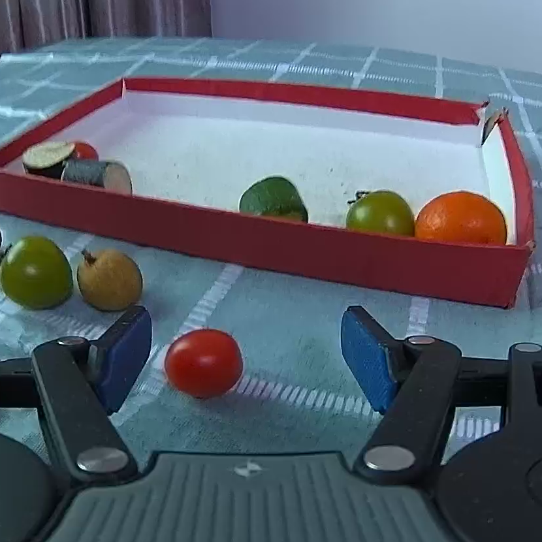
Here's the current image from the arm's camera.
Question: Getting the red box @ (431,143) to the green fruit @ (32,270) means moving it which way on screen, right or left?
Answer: Left.

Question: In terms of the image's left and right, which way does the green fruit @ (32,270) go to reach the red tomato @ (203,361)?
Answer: Right.

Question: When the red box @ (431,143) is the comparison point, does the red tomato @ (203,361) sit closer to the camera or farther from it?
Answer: Closer.

